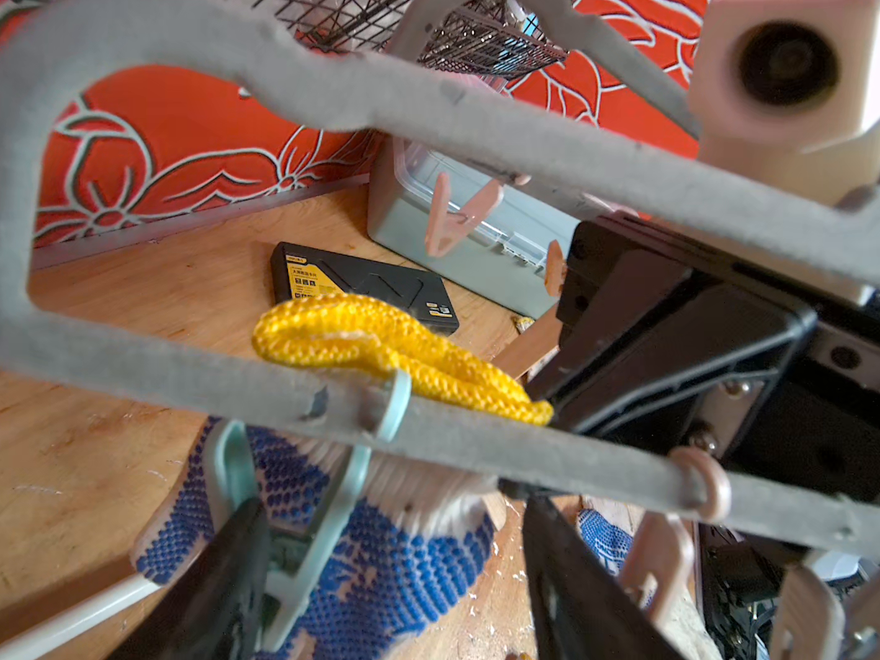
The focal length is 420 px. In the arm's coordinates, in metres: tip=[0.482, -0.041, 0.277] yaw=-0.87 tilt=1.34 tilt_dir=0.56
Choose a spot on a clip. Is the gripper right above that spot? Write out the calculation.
Clip: at (329, 518)
Where the gripper would land: (359, 539)
Offset right in the image ≈ -0.013 m
Offset up in the image ≈ 0.000 m
Image right, in the arm's axes = (cos(yaw), sin(yaw)) = (cos(-0.87), sin(-0.87)) = (0.645, -0.764)
Image up, in the arm's axes = (-sin(yaw), cos(yaw)) = (0.764, 0.645)
Move = offset right * image right + offset up * image up = -0.013 * (0.645, -0.764) + 0.000 * (0.764, 0.645) = (-0.008, 0.010) m
Target = tip + move = (0.482, -0.041) + (-0.008, 0.010) = (0.474, -0.031) m
Length of the move = sqrt((-0.008)^2 + 0.010^2) = 0.013 m
Lined up (within 0.02 m)? 0.013 < 0.02, so yes
